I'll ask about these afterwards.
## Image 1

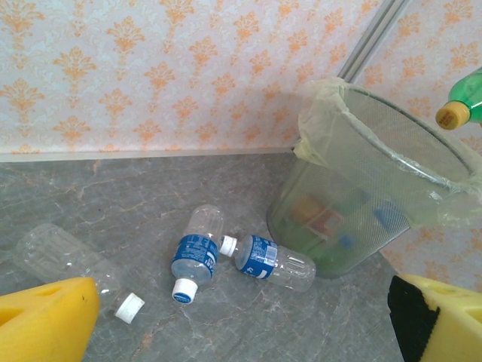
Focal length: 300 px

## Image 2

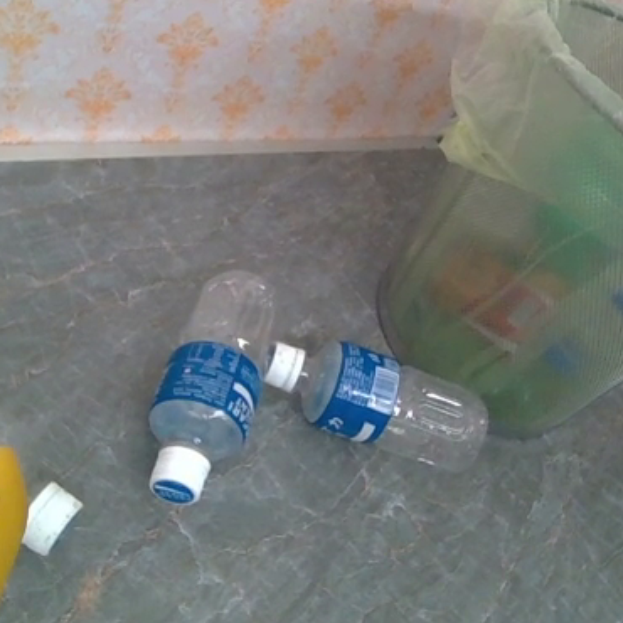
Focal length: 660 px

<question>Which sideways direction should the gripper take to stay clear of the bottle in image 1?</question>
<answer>right</answer>
